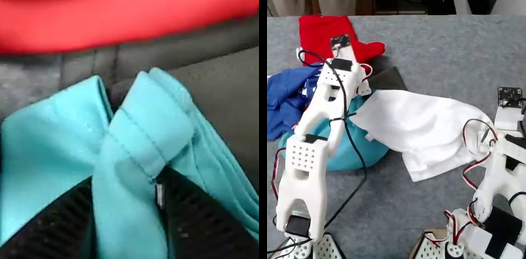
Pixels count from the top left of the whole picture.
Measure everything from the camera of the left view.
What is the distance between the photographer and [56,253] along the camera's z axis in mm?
91

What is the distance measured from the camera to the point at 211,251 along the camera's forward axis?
0.289 ft

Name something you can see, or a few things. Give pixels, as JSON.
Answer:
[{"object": "teal shirt", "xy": [140, 121]}]

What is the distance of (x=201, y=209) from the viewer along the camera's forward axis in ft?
0.337

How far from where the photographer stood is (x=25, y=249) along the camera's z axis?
0.301 ft

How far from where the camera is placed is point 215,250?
0.089m

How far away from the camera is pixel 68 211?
0.104 meters

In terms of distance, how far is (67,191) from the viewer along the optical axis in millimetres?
111

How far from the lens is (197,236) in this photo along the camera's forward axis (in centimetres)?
9.3
